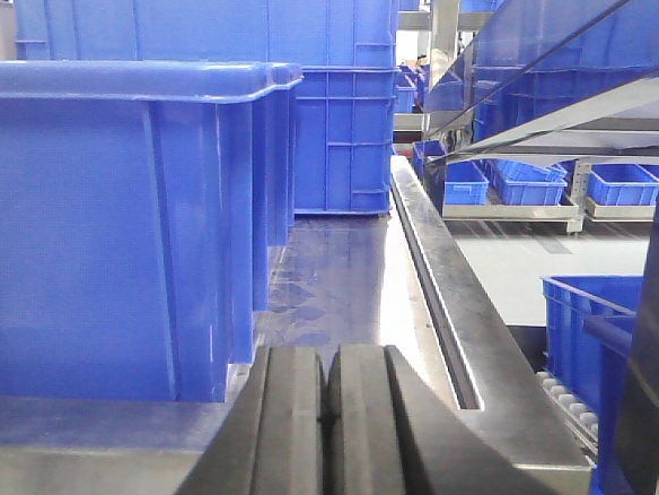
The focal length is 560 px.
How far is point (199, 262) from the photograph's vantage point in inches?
10.21

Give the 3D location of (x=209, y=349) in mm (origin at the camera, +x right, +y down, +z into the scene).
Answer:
(-59, 50, 275)

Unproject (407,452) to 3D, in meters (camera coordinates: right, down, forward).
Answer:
(0.011, 0.029, 0.081)

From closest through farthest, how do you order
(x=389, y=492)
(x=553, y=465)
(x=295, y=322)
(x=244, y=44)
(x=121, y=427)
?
(x=389, y=492) → (x=553, y=465) → (x=121, y=427) → (x=295, y=322) → (x=244, y=44)

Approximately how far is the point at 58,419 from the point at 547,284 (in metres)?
0.93

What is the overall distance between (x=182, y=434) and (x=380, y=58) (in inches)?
18.44

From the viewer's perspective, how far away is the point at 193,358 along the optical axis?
0.903 ft

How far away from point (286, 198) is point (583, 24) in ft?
0.91

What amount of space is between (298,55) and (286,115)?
0.19 metres

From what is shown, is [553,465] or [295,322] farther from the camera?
[295,322]

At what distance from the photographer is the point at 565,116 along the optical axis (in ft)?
1.19

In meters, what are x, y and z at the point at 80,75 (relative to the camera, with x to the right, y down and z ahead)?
(-0.100, -0.069, 0.224)

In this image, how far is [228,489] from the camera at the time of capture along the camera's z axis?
2.80 inches

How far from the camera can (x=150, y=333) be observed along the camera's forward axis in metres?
0.27

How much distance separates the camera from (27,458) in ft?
0.77

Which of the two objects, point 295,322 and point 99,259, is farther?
point 295,322

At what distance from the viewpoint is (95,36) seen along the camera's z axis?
599mm

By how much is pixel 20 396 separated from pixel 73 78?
16.2 centimetres

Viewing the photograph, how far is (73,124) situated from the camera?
0.24 metres

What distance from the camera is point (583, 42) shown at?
29.9cm

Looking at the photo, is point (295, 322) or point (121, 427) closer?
point (121, 427)

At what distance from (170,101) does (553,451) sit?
0.21 metres

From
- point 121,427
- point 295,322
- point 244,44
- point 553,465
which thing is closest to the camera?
point 553,465
